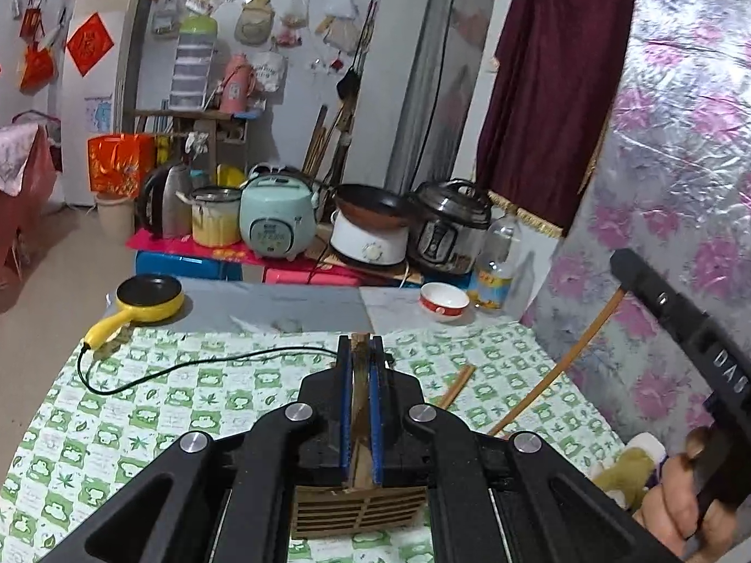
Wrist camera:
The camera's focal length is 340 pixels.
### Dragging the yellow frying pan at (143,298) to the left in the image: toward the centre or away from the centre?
away from the centre

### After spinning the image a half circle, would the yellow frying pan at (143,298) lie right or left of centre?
right

